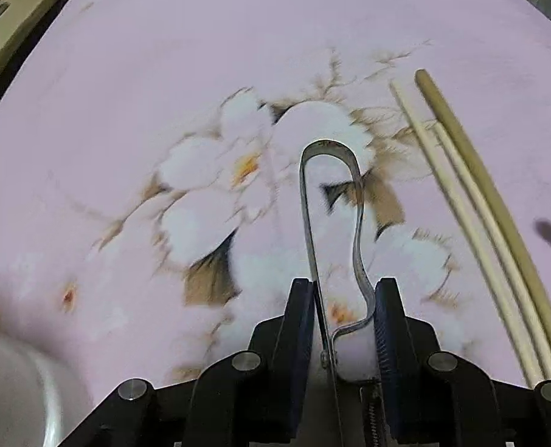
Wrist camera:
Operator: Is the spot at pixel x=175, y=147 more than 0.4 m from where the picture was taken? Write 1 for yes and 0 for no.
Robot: 0
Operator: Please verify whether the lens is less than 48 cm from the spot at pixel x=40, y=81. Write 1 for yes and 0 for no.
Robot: 1
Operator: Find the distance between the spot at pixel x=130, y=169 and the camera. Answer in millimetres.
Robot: 168 mm.
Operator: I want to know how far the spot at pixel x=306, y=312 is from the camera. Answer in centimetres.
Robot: 10.5 cm.
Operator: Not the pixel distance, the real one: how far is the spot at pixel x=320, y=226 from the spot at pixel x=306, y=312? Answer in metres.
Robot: 0.045 m.
